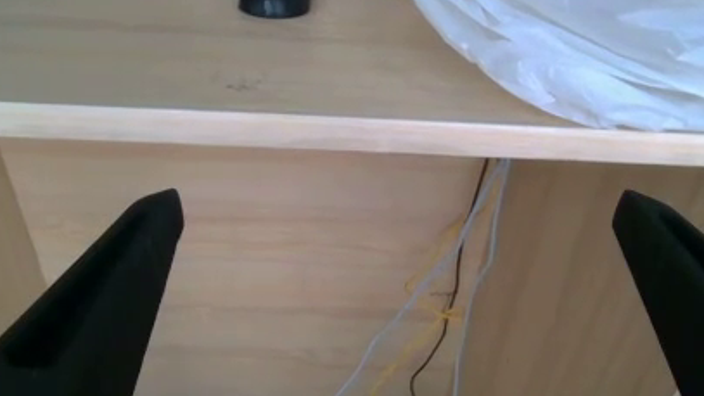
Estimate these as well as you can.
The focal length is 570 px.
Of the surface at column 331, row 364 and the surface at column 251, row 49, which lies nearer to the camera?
surface at column 251, row 49

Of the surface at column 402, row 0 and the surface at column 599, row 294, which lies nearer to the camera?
surface at column 402, row 0

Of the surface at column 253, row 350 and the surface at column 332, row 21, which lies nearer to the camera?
surface at column 332, row 21

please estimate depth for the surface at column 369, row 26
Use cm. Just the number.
38.4

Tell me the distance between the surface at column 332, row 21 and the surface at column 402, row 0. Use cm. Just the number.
7.0

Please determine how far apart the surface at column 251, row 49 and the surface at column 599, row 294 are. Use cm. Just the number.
39.5

